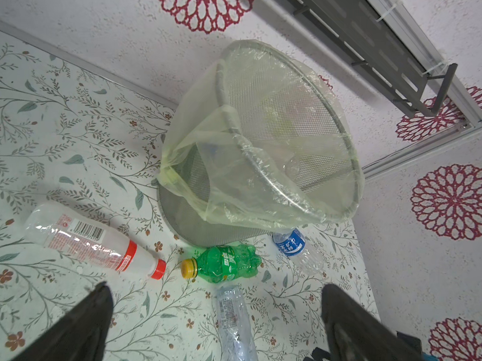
<question>To back off from the red cap at (160, 269), should the gripper head right or left in the camera's view?</question>
<answer>right</answer>
<question>Which half of a non-mirrored copy of this photo contains the red cap at (160, 269), right or left?</question>
<answer>left</answer>
